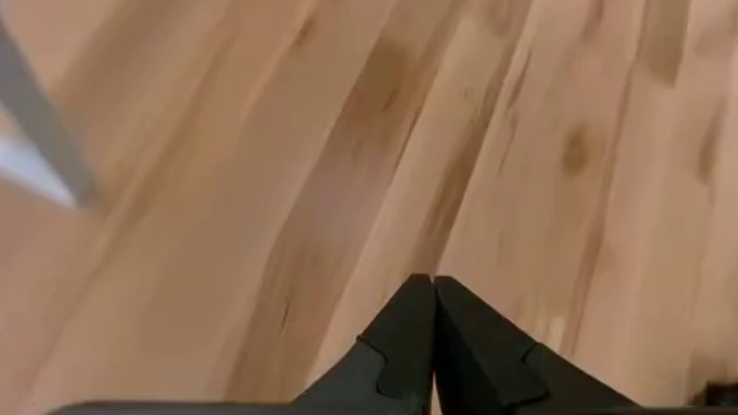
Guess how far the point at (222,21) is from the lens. approx. 11.7 inches
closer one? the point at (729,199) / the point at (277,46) the point at (277,46)
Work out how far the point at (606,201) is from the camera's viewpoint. approx. 13.2 inches
